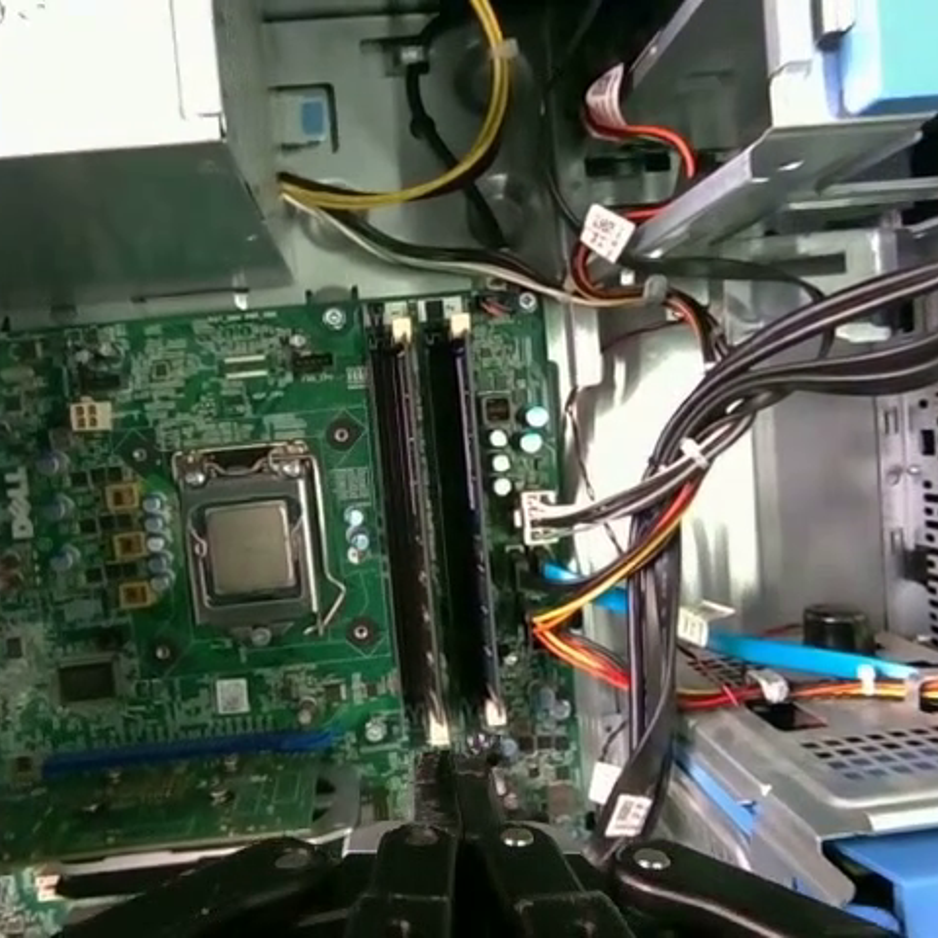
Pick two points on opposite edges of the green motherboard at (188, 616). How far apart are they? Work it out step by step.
Real span ~ 17.9 cm
Opposite edges: (161, 319), (210, 845)
Span in pixels = sqrt((210 - 161)**2 + (845 - 319)**2) = 528 px
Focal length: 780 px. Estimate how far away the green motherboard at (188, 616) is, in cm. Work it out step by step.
Distance from the camera = focal length * real span / span in pixels = 780 * 17.9 / 528 = 26.4 cm
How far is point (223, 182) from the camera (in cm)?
17.0
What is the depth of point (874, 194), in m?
0.199
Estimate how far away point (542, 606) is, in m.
0.268
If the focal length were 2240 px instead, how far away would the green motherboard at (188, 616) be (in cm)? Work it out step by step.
Distance from the camera = focal length * real span / span in pixels = 2240 * 17.9 / 528 = 75.9 cm
